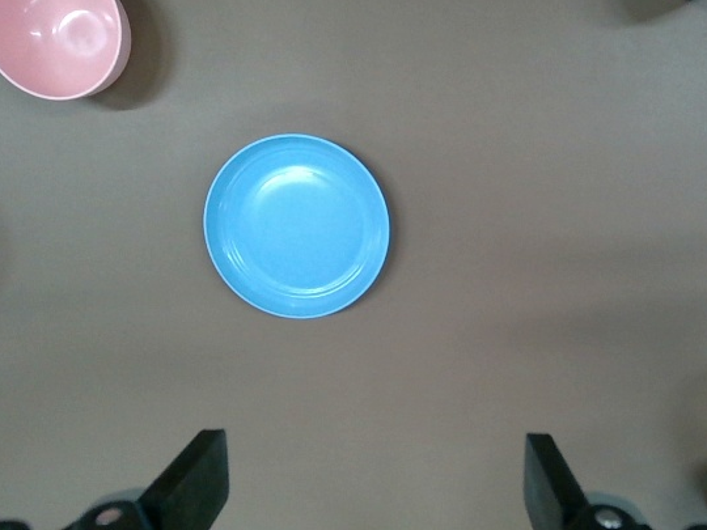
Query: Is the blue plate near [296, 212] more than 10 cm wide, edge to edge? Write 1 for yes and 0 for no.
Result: 1
